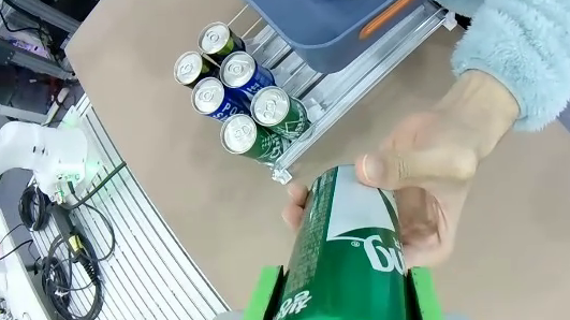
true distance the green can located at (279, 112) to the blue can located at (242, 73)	8 cm.
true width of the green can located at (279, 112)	5 cm.
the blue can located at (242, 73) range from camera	49 cm.
